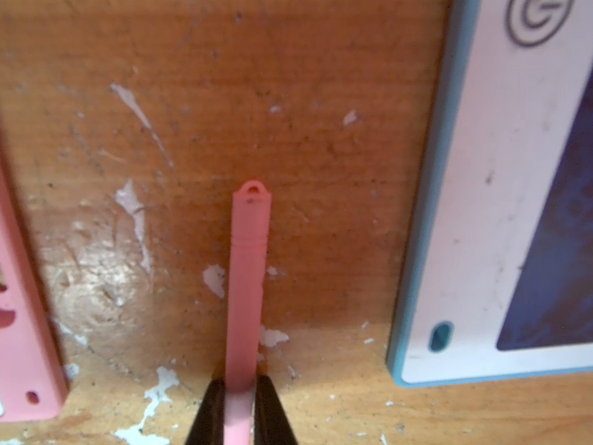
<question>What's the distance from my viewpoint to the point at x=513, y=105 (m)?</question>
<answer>0.076 meters.</answer>
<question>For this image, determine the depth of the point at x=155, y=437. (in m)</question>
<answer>0.094 meters.</answer>
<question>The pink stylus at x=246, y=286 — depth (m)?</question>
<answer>0.076 meters.</answer>
